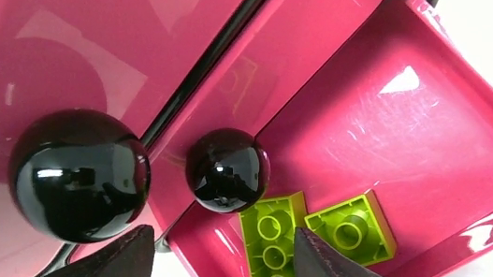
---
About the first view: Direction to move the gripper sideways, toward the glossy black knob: left.
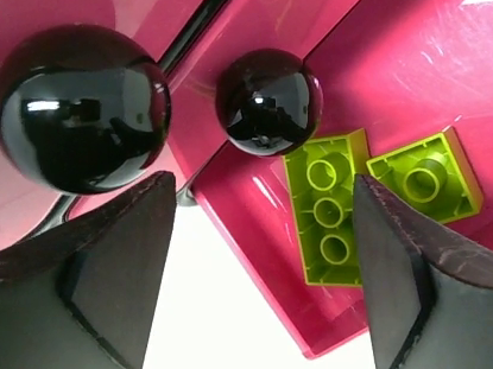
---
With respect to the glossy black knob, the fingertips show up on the right side of the frame.
